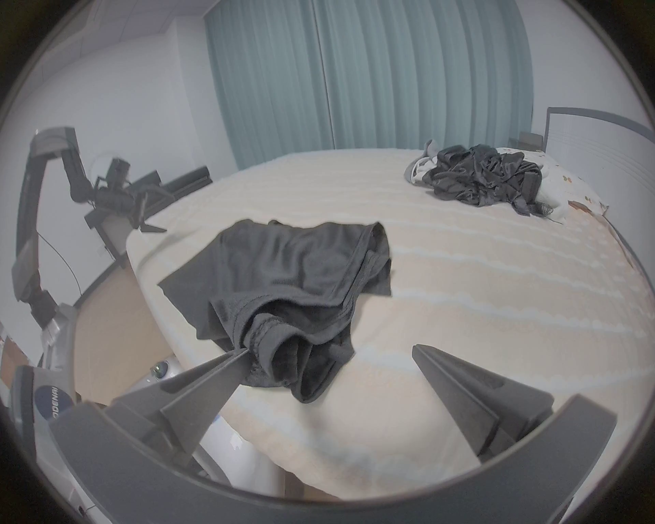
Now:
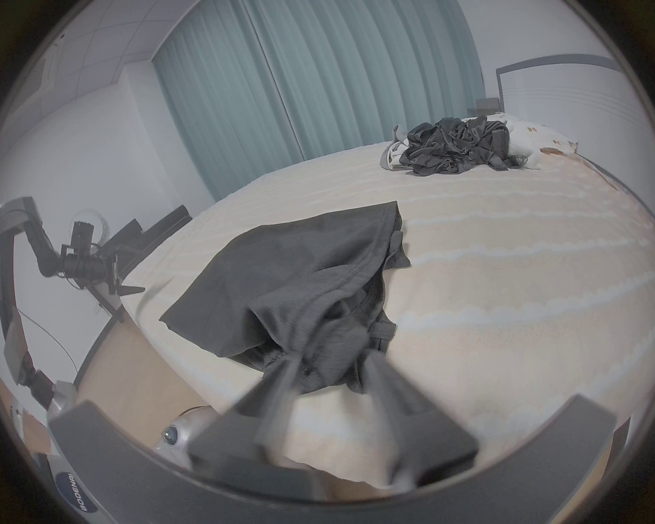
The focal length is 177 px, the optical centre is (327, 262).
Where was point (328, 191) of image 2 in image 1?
[344, 192]
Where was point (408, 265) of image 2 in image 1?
[389, 295]
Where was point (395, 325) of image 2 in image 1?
[353, 352]
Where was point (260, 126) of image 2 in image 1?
[298, 104]
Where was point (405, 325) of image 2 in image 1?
[362, 355]
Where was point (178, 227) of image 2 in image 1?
[197, 187]
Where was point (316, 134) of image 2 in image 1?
[351, 125]
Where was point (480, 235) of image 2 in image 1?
[472, 284]
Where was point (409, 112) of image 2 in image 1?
[450, 125]
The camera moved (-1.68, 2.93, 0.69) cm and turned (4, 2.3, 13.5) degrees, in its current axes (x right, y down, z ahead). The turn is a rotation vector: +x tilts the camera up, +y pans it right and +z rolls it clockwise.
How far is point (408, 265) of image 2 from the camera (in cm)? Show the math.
Same point in image 1: (389, 295)
Lens distortion: small
Without the rotation = (389, 295) rotated by (-4, -2.3, -13.5) degrees = (389, 293)
Disparity in y = 293 − 265 = 28 px
Pixels from centre = 293 − 262 = 31 px
Depth = (focal length × move down − pixels from centre × move ahead) / disparity = (177 × 2.93 − 31 × 0.69) / 28 = (518.61 − 21.39) / 28 = 497.22 / 28 = 17.8 cm
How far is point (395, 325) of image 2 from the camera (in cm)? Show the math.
Same point in image 1: (353, 352)
Lens distortion: small
Without the rotation = (353, 352) rotated by (-4, -2.3, -13.5) degrees = (369, 359)
Disparity in y = 359 − 325 = 34 px
Pixels from centre = 359 − 262 = 97 px
Depth = (focal length × move down − pixels from centre × move ahead) / disparity = (177 × 2.93 − 97 × 0.69) / 34 = (518.61 − 66.93) / 34 = 451.68 / 34 = 13.3 cm
